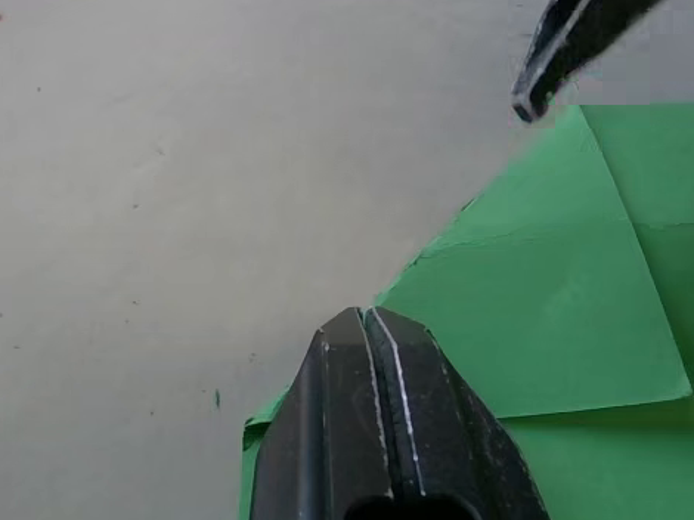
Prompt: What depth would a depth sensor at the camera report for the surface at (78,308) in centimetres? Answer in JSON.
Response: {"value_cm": 10.7}

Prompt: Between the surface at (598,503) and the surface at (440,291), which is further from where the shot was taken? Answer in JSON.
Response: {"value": "surface at (440,291)"}

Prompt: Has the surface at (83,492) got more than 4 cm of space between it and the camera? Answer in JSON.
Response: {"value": true}

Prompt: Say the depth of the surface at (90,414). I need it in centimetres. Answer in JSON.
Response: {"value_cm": 9.5}

